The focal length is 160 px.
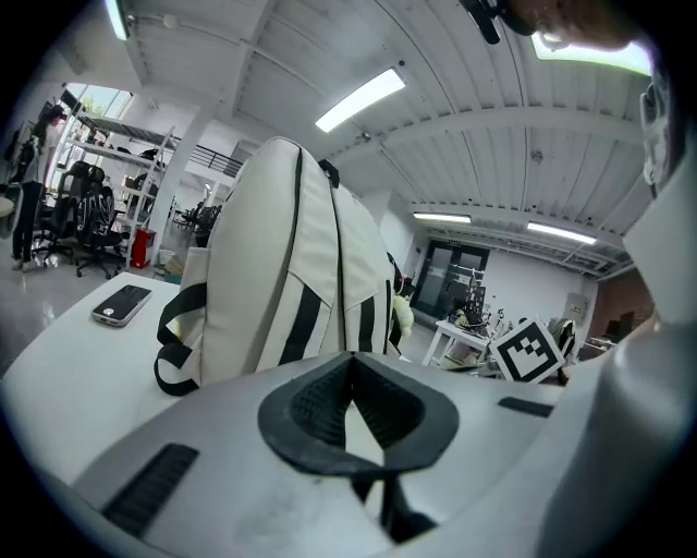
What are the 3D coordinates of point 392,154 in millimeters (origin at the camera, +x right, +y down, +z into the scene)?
(695, -1939, 2279)

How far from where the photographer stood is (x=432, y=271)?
4.918 metres

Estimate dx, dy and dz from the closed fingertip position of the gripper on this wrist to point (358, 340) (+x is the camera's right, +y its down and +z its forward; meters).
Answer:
(0.005, 0.037, 0.104)

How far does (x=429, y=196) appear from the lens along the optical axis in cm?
315.4

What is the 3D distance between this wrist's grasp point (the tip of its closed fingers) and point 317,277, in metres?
0.094

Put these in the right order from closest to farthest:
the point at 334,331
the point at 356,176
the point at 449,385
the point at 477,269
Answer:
the point at 449,385 → the point at 334,331 → the point at 356,176 → the point at 477,269

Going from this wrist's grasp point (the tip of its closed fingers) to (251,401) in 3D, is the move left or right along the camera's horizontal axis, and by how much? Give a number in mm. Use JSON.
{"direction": "left", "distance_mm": 48}

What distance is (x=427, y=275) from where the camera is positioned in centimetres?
501.0

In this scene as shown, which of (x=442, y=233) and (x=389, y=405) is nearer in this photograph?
(x=389, y=405)

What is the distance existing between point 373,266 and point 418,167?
9.748ft

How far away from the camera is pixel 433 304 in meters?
4.743

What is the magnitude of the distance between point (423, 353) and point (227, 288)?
3.257 m

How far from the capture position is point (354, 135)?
6.900ft

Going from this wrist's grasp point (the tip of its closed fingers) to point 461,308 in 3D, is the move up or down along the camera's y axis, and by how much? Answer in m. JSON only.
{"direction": "down", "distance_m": 0.306}

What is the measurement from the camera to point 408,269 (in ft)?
15.113

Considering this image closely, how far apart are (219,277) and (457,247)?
18.334 ft

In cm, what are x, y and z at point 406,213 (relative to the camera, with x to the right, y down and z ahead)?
(142.2, -151.7, 384.2)

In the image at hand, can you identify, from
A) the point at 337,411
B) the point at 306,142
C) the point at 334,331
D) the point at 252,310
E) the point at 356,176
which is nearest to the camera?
the point at 337,411

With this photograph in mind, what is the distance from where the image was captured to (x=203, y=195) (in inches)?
132.67

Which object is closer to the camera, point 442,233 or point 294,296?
point 294,296

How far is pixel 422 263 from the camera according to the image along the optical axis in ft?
16.656

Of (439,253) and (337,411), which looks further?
(439,253)

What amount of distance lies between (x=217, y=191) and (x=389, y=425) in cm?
563.3

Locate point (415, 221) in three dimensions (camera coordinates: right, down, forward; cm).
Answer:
(179.3, -142.2, 420.1)

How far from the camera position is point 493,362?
15.0cm

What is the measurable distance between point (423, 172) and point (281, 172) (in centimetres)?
311.3

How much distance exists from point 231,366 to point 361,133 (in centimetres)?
240.7
